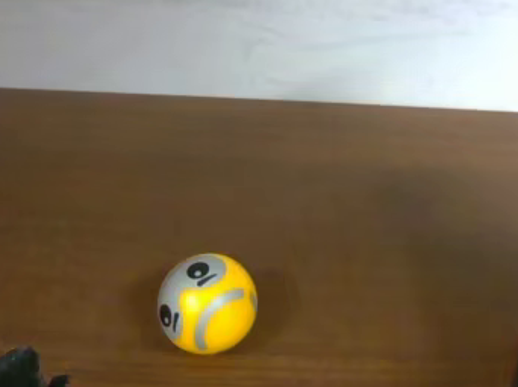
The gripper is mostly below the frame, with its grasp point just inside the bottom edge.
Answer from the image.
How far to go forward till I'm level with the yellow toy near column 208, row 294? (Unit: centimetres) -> 15.2 cm
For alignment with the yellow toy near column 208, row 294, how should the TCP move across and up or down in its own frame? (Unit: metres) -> 0.043 m left, 0.096 m down
